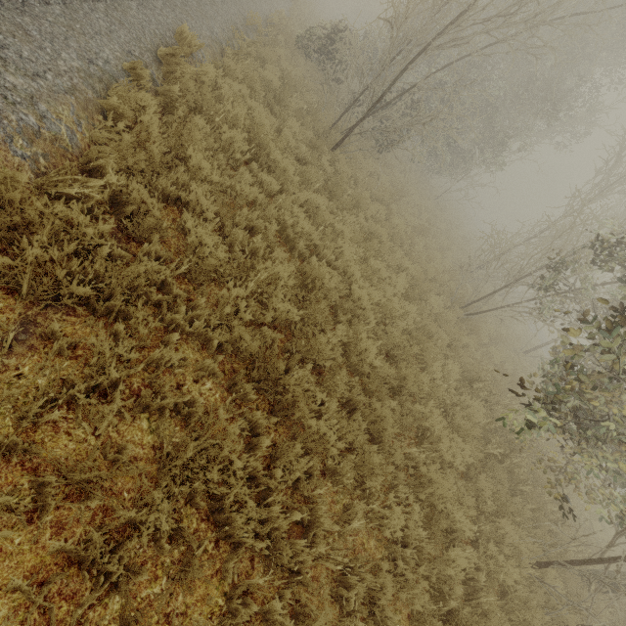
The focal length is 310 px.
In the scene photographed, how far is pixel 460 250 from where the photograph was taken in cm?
1830

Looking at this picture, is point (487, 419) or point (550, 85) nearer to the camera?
point (487, 419)

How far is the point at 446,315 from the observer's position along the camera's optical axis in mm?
10148

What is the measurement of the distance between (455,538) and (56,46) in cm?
867

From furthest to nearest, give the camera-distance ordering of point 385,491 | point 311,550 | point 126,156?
point 385,491
point 126,156
point 311,550

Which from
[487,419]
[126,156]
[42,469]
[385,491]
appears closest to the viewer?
[42,469]

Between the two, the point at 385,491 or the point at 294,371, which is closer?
the point at 294,371

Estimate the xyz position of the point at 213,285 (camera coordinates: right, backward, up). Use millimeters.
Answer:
(-1372, -4324, 385)

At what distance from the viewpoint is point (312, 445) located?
3732mm

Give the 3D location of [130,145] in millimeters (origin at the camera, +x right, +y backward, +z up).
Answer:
(-2232, -3830, 2053)

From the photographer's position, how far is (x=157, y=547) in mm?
2459

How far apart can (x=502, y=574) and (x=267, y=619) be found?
3.85m

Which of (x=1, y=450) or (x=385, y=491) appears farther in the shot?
(x=385, y=491)

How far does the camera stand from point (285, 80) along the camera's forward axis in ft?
33.3

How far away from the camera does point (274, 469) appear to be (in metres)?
3.53

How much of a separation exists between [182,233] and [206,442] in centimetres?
284

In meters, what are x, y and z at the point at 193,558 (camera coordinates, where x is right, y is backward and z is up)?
(-0.94, -2.46, -1.93)

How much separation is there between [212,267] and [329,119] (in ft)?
35.2

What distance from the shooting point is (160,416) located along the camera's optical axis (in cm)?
297

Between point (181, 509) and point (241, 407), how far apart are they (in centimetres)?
116

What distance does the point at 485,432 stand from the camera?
7.78 m

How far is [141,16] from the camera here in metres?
5.38

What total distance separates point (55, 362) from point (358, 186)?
33.4 feet
